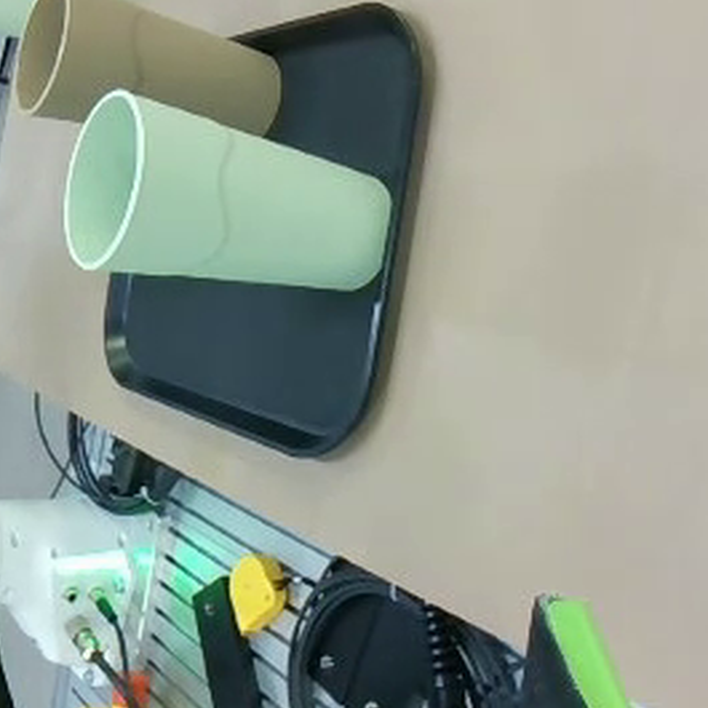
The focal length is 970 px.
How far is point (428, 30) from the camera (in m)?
0.506
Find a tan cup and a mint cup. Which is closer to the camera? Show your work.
Tan cup: pixel (89, 41), depth ≈ 53.2 cm
Mint cup: pixel (172, 193), depth ≈ 42.8 cm
Compare the depths: 42.8 < 53.2
Closer: mint cup
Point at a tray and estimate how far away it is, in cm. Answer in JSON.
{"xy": [273, 362], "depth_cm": 60.0}
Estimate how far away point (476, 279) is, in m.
0.461
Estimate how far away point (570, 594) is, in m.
0.393
